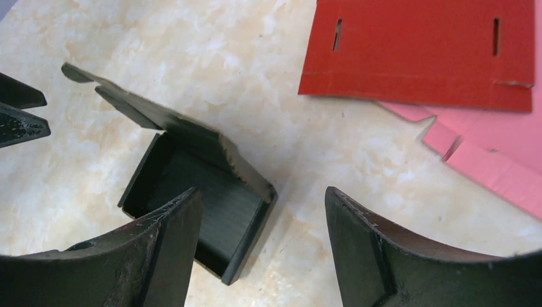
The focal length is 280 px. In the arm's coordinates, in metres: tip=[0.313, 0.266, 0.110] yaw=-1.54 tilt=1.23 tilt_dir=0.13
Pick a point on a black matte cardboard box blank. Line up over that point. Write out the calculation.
Black matte cardboard box blank: at (200, 169)
Going straight down, the gripper lands at: (296, 216)
Gap right in the picture: about -0.095 m
Gap up in the picture: about 0.049 m
Picture right, in the arm's axes = (cos(yaw), sin(yaw)) = (cos(-1.54), sin(-1.54)) = (0.031, -1.000)
Picture up, in the arm's axes = (-sin(yaw), cos(yaw)) = (1.000, 0.031)
Move = gap right * picture right + gap up * picture up = -0.095 * (0.031, -1.000) + 0.049 * (1.000, 0.031) = (0.046, 0.097) m
New position = tip + move = (0.313, 0.266) + (0.046, 0.097) = (0.359, 0.363) m
Distance to move = sqrt(0.046^2 + 0.097^2) = 0.107 m
Lined up to begin with (within 0.02 m)? 0.107 >= 0.02, so no
